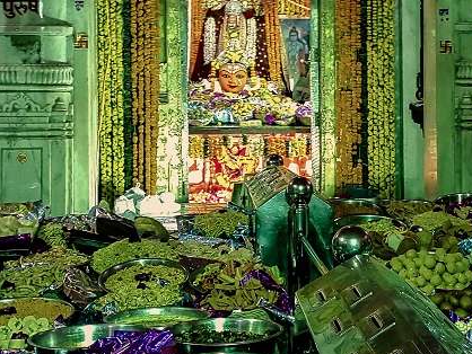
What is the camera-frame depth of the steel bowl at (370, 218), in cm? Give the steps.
Edges: (335, 225), (405, 224)
True size across the line of sight ≈ 35.6 cm
Size in pixels = √((405 − 335)² + (225 − 224)²) = 70 px
Focal length ≈ 880 px
Depth = focal length × true size ÷ size in pixels = 880 × 35.6 ÷ 70 = 447.5 cm
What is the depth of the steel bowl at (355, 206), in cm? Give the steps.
Edges: (332, 210), (380, 207)
True size across the line of sight ≈ 27.1 cm
Size in pixels = √((380 − 332)² + (210 − 207)²) = 48 px
Depth = focal length × true size ÷ size in pixels = 880 × 27.1 ÷ 48 = 496.8 cm
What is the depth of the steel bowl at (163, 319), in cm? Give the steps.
Edges: (104, 320), (208, 315)
True size across the line of sight ≈ 31.4 cm
Size in pixels = √((208 − 104)² + (320 − 315)²) = 104 px
Depth = focal length × true size ÷ size in pixels = 880 × 31.4 ÷ 104 = 265.7 cm
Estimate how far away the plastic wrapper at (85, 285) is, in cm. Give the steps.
Edges: (66, 269), (94, 300)
True size across the line of sight ≈ 14.4 cm
Size in pixels = √((94 − 66)² + (300 − 269)²) = 42 px
Depth = focal length × true size ÷ size in pixels = 880 × 14.4 ÷ 42 = 301.7 cm
